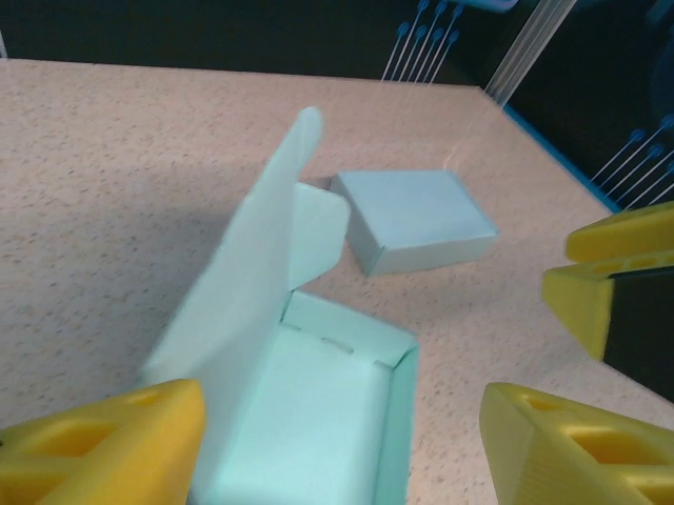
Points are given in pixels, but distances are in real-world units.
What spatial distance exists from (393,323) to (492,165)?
1.200 ft

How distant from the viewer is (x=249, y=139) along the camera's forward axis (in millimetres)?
464

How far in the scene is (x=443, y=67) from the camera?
0.722 m

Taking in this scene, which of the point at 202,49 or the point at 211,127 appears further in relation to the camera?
the point at 202,49

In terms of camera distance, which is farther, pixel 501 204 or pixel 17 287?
pixel 501 204

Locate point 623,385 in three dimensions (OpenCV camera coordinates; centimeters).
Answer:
(28.5, 13.3, 40.2)

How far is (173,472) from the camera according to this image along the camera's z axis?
79 mm

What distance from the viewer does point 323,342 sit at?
32.6cm

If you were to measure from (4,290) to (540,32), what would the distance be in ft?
2.779

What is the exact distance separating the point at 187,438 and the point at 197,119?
0.436 meters

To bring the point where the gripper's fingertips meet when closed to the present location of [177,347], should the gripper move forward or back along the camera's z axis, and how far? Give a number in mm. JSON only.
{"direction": "forward", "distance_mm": 20}

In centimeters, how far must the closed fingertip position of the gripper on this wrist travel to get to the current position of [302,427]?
20.5

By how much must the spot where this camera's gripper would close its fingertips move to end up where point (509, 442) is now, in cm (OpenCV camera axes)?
(3.2, 0.3, -1.4)

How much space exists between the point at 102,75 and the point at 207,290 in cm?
45.1

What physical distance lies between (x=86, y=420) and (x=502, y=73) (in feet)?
2.897

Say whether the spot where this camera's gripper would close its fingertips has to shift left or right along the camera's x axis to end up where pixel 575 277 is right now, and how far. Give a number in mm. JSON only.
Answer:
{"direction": "right", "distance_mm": 95}

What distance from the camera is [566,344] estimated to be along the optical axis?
41.4cm

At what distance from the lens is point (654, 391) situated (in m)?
0.149

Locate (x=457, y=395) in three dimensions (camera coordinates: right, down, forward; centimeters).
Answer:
(9.9, 11.7, 33.4)

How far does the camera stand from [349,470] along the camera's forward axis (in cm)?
27.0

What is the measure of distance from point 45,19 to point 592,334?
1.784 feet

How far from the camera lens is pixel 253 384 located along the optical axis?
0.909 ft

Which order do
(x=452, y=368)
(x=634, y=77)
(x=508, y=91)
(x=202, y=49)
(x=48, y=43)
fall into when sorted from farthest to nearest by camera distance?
1. (x=508, y=91)
2. (x=634, y=77)
3. (x=202, y=49)
4. (x=48, y=43)
5. (x=452, y=368)

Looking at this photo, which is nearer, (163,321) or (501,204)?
(163,321)

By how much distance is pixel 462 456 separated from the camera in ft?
0.990

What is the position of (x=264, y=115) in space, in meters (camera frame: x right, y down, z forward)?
(-0.089, -0.169, 0.506)

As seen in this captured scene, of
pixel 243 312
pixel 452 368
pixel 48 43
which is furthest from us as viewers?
pixel 48 43
